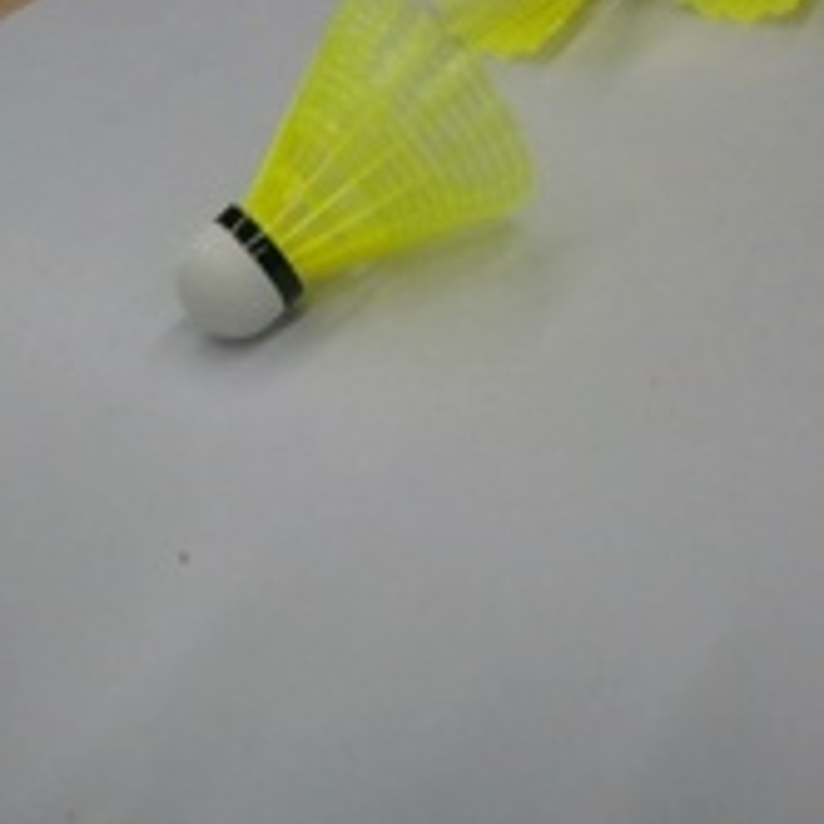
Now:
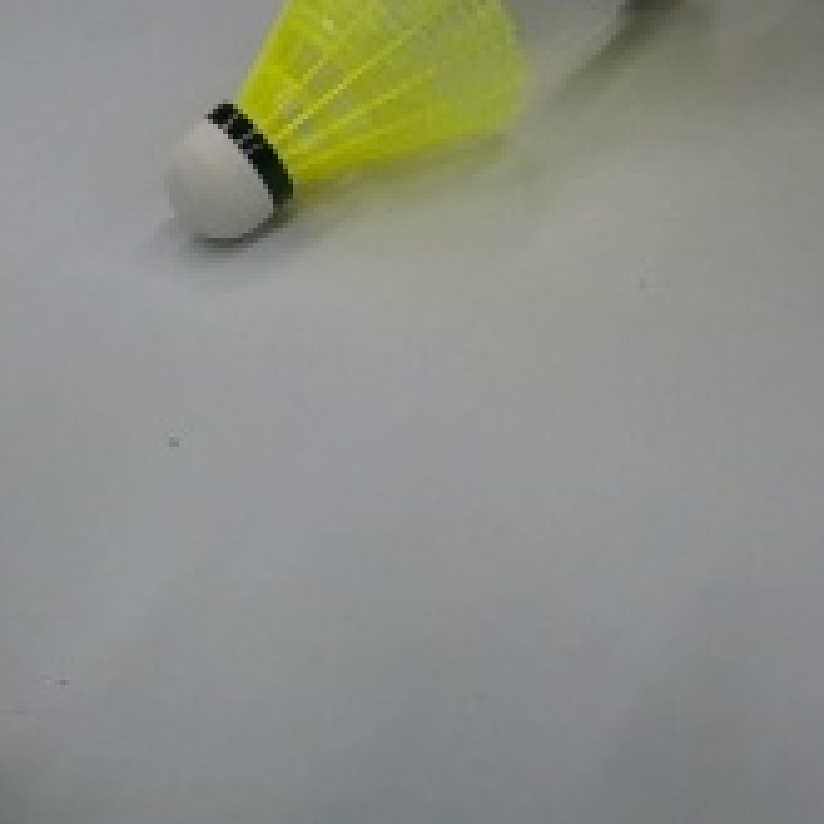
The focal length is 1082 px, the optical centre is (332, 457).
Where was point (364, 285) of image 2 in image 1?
[374, 385]
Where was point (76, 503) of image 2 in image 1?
[85, 623]
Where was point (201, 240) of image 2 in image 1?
[212, 340]
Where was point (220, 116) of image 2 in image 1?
[227, 220]
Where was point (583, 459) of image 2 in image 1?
[590, 576]
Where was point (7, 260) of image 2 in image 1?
[24, 360]
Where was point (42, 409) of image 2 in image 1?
[54, 521]
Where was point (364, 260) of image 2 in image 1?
[374, 358]
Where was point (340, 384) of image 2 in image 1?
[347, 494]
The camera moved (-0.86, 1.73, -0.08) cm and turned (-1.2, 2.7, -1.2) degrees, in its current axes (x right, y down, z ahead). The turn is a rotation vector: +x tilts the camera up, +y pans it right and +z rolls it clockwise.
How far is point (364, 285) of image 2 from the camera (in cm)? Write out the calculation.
In image 1: (374, 385)
Lens distortion: small
Corrected for the turn = (374, 385) rotated by (1.2, -2.7, 1.2) degrees = (325, 363)
Disparity in y = 363 - 285 = 78 px
Pixels from centre = 363 - 457 = -94 px
Depth = (focal length * move down - pixels from centre * move ahead) / disparity = (1082 * 1.73 - (-94) * (-0.08)) / 78 = (1871.86 - 7.52) / 78 = 1864.34 / 78 = 23.9 cm
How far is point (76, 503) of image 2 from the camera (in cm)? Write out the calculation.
In image 1: (85, 623)
Lens distortion: small
Corrected for the turn = (85, 623) rotated by (1.2, -2.7, 1.2) degrees = (28, 596)
Disparity in y = 596 - 503 = 93 px
Pixels from centre = 596 - 457 = 139 px
Depth = (focal length * move down - pixels from centre * move ahead) / disparity = (1082 * 1.73 - 139 * (-0.08)) / 93 = (1871.86 - (-11.12)) / 93 = 1882.98 / 93 = 20.2 cm
